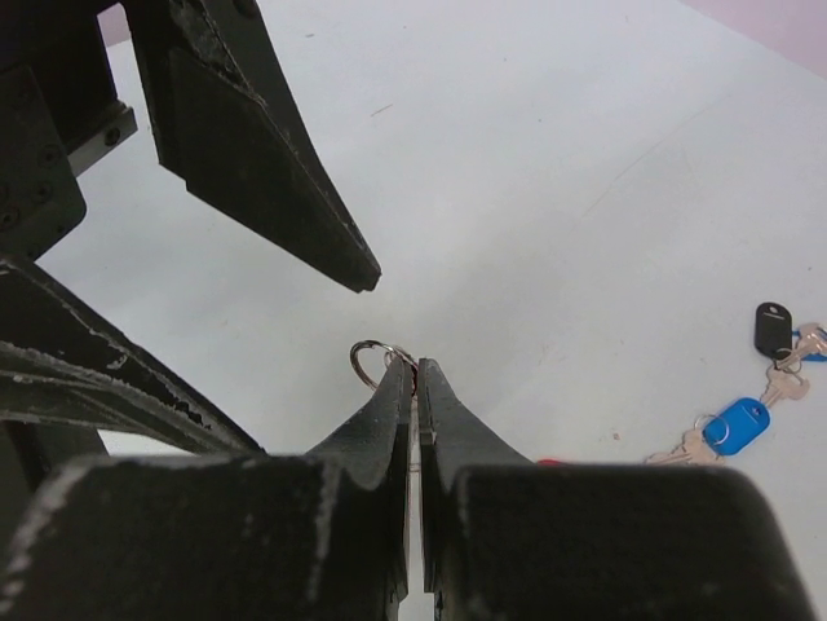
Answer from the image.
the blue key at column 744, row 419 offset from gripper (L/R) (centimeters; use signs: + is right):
20.2
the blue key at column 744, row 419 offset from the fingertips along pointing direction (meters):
0.063
